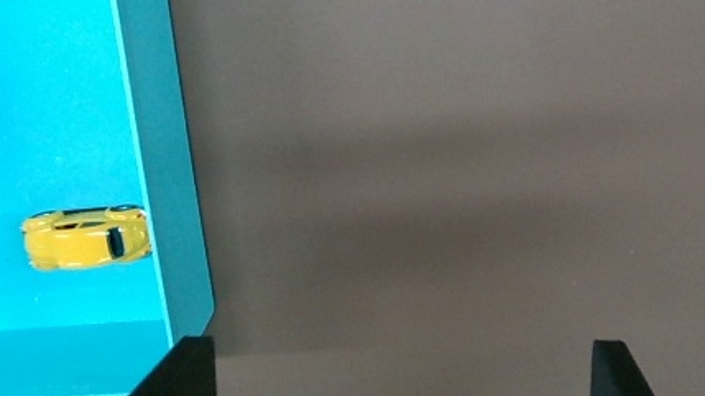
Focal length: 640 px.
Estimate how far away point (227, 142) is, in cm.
53.3
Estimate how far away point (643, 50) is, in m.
0.518
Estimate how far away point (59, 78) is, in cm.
52.1
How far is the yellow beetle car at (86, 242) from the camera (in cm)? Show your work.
Actual span ≈ 4.9 cm
Endpoints: (83, 209), (89, 267)
Span in pixels = √((89 - 83)² + (267 - 209)²) = 58 px
Depth = focal length × actual span / span in pixels = 640 × 4.9 / 58 = 54.1 cm
